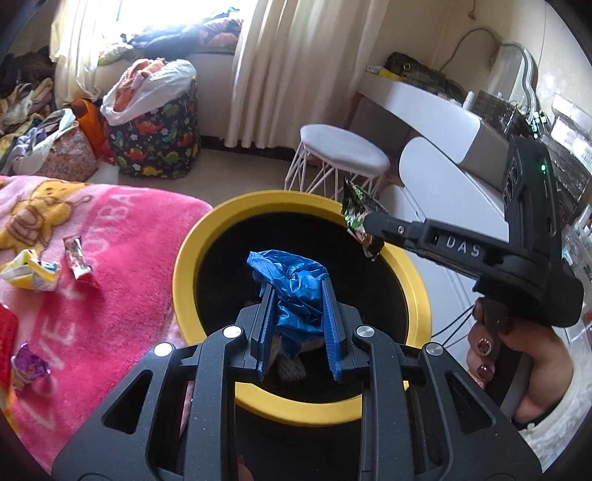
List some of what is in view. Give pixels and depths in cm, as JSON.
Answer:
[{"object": "crumpled blue bag", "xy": [292, 281], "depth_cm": 11.6}, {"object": "yellow-rimmed bin", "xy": [192, 255], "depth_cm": 19.4}]

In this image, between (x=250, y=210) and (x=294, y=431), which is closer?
(x=294, y=431)

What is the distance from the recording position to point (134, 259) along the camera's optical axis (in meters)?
0.200

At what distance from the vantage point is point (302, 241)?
0.324 m

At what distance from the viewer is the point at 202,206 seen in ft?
1.019

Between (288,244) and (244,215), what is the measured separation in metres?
0.082

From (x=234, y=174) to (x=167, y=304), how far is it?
3.691 feet

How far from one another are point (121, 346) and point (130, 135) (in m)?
1.063

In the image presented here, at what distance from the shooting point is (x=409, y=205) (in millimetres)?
642

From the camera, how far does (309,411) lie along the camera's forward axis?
4.80 inches

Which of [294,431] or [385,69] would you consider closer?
[294,431]

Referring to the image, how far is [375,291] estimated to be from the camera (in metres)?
0.295

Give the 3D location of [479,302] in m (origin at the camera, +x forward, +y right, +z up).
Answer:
(0.118, 0.131, -0.048)

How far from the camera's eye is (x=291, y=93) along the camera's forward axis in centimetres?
106.9

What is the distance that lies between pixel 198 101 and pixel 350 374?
56.85 inches

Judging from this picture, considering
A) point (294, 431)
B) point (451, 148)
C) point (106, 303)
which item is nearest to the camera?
point (294, 431)

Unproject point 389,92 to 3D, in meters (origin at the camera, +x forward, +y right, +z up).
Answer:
(0.773, 0.400, 0.610)

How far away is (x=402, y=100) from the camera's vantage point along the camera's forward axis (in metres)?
0.683
